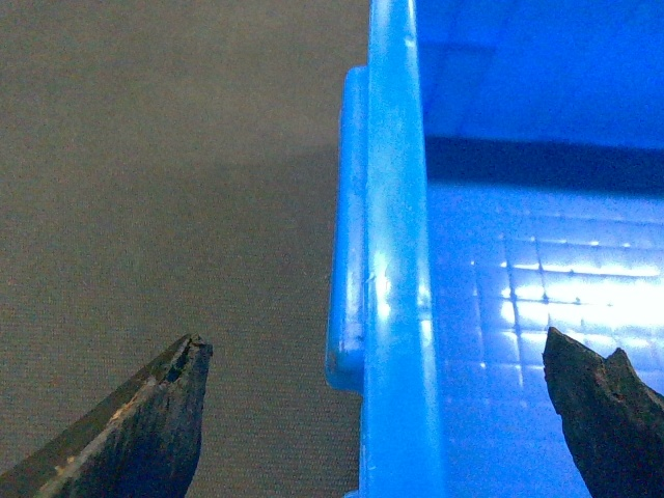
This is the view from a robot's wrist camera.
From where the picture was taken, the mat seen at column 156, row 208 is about 0.29 metres away.
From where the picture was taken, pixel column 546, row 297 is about 0.27 metres away.
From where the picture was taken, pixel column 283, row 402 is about 0.24 metres away.
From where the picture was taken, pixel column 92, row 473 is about 0.06 metres away.
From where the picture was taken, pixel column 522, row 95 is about 0.28 metres away.
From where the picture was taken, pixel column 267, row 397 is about 0.24 metres away.
